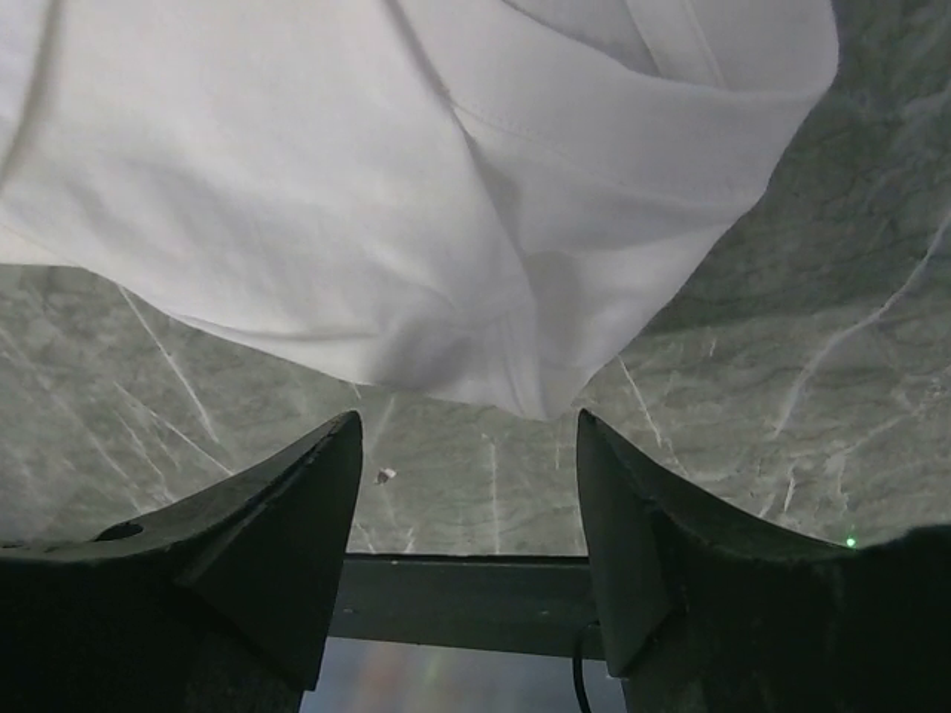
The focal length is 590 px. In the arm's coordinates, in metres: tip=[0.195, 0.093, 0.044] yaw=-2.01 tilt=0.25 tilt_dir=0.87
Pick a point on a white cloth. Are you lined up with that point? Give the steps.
White cloth: pixel (443, 199)
Where the gripper would land: (476, 397)
Offset right in the picture ≈ -0.011 m
Offset up in the picture ≈ 0.048 m
Picture right, in the arm's axes = (cos(yaw), sin(yaw)) = (cos(-2.01), sin(-2.01)) = (-0.425, -0.905)
Picture up, in the arm's axes = (-sin(yaw), cos(yaw)) = (0.905, -0.425)
Move = offset right × picture right + offset up × picture up = -0.011 × (-0.425, -0.905) + 0.048 × (0.905, -0.425) = (0.048, -0.010) m
New position = tip + move = (0.195, 0.093) + (0.048, -0.010) = (0.243, 0.083) m
Distance to move = √(0.048² + (-0.010)²) = 0.049 m
Lined up (within 0.02 m)? 0.049 ≥ 0.02, so no
